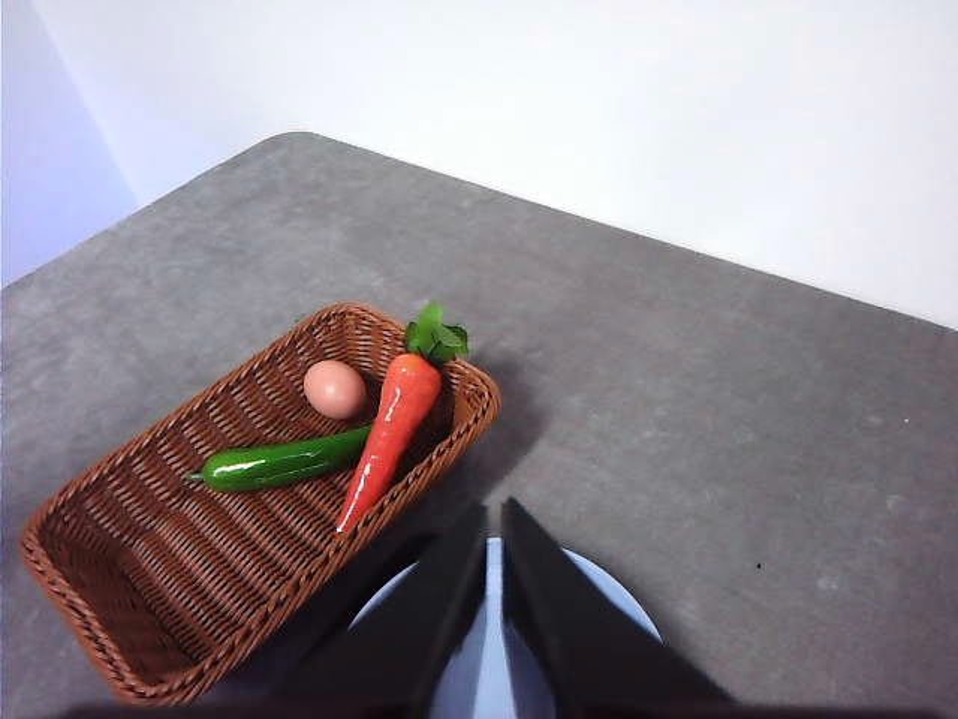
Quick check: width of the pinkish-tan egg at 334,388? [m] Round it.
Close to 0.05 metres.
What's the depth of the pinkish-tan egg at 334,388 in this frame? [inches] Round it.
21 inches from the camera.
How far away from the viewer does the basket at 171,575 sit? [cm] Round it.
Its depth is about 46 centimetres.
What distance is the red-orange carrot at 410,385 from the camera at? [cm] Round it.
It's about 48 centimetres away.
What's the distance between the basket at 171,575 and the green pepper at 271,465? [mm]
It's about 96 millimetres.
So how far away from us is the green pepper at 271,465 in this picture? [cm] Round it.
Looks like 48 centimetres.
